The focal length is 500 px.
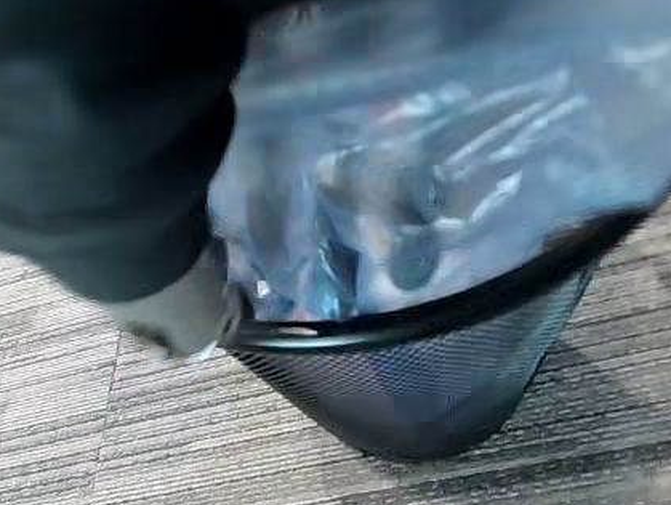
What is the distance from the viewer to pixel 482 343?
0.207 meters

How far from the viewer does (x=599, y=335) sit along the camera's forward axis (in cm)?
36.3

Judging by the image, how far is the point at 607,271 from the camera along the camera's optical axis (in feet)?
1.277

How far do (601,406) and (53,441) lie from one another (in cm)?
38.8

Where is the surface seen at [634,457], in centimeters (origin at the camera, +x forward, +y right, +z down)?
(31.8, 16.6, 11.6)

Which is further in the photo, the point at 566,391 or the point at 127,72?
the point at 566,391

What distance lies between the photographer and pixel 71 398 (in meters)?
0.391

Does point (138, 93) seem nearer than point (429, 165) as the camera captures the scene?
Yes

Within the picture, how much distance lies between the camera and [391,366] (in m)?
0.204

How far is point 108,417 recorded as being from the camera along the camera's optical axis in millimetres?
375

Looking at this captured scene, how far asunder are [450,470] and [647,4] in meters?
0.271

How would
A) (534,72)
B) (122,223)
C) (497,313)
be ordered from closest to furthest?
(122,223), (534,72), (497,313)

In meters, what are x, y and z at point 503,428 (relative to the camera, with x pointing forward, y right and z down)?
(0.336, 0.103, 0.110)

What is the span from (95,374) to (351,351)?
0.307 metres

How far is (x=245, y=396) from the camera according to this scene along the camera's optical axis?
1.209 feet

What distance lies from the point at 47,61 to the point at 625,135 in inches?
5.34

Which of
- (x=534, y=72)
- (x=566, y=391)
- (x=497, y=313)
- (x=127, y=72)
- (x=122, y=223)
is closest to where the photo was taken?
(x=122, y=223)

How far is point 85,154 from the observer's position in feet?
0.279

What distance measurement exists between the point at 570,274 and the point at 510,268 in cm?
1.9

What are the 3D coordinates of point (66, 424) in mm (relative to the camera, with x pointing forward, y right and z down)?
(376, -217, 140)

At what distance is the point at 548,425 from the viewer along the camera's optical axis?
33.4 centimetres

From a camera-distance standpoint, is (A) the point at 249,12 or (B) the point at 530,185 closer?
(A) the point at 249,12

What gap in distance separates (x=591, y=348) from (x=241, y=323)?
26.9 cm
